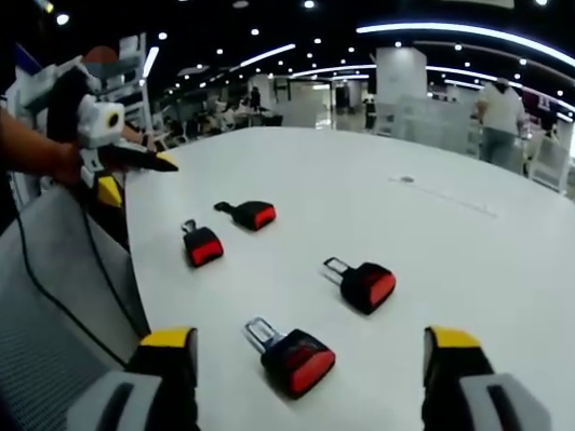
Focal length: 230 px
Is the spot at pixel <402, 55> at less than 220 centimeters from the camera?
no
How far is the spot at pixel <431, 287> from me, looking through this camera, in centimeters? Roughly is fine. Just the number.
22
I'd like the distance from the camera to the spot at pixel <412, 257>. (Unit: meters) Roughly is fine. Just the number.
0.28
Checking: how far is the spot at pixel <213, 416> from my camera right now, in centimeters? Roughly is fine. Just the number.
12
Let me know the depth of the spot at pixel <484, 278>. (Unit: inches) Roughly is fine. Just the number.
8
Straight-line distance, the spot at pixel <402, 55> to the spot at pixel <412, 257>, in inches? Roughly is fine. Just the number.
212
